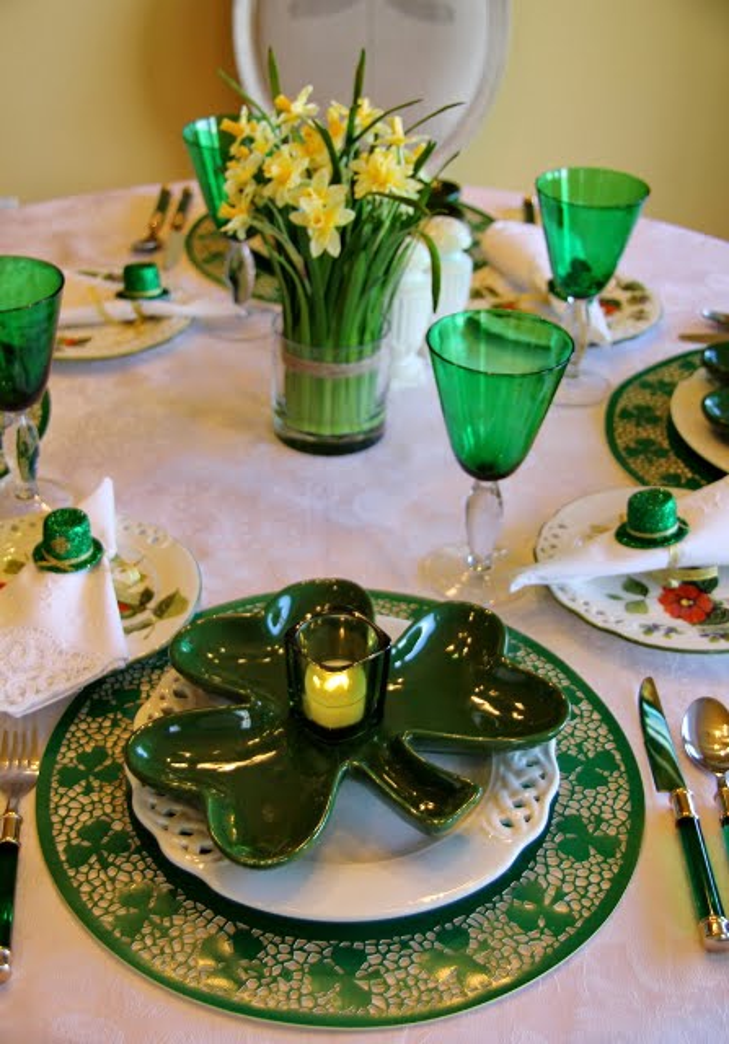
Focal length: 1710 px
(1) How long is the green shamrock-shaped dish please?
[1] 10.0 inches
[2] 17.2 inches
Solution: 1
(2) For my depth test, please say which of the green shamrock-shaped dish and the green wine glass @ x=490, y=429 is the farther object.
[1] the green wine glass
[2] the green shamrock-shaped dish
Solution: 1
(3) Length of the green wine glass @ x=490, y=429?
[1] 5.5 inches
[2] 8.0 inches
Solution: 2
